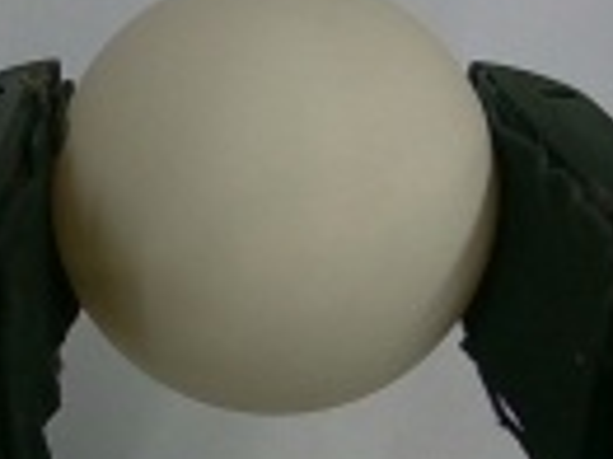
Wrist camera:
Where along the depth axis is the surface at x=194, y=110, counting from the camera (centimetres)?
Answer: 7 centimetres
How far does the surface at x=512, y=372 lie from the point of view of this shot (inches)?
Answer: 3 inches
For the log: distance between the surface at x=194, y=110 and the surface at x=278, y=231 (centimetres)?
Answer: 1 centimetre
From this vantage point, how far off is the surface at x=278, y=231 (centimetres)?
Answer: 7 centimetres
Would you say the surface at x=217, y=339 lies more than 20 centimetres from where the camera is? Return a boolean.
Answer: False
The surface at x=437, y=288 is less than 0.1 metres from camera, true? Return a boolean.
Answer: True
